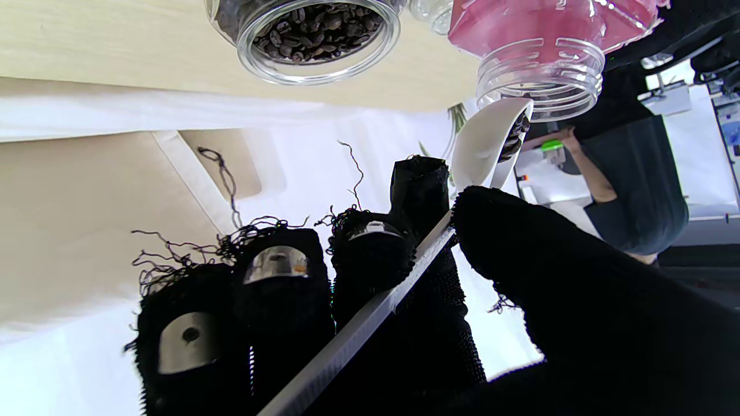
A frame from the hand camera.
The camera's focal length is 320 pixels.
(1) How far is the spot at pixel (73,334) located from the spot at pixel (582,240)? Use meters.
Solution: 0.455
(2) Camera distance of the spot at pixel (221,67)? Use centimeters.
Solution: 43.8
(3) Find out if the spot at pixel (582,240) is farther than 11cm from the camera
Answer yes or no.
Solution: No.
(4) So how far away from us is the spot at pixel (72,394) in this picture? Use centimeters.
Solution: 31.4
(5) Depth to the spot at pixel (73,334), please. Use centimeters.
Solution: 32.7
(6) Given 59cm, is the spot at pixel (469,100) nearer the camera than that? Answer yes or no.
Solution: No.
